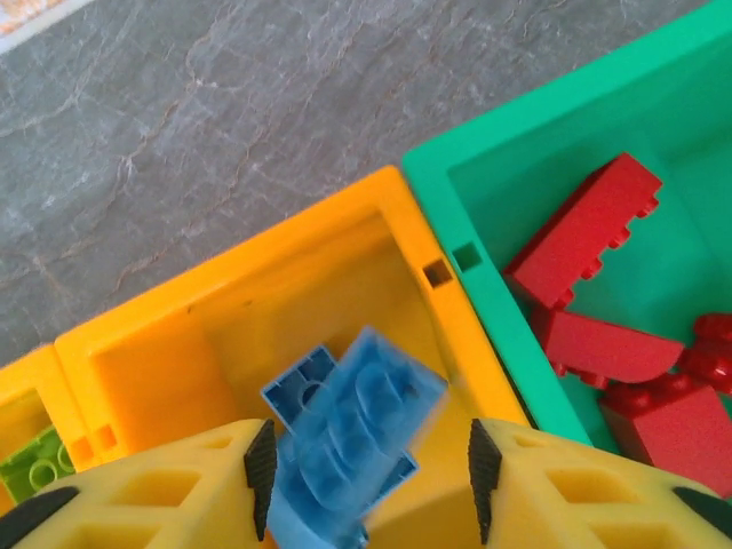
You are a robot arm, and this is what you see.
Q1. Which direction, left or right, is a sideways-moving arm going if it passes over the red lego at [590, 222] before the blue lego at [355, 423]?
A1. Left.

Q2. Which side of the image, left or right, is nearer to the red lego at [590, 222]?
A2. Right.

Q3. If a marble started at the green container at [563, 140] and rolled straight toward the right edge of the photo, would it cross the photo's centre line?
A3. No.

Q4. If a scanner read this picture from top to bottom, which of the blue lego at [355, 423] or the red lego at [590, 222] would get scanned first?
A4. The red lego.

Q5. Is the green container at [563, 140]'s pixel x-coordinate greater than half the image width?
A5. Yes.

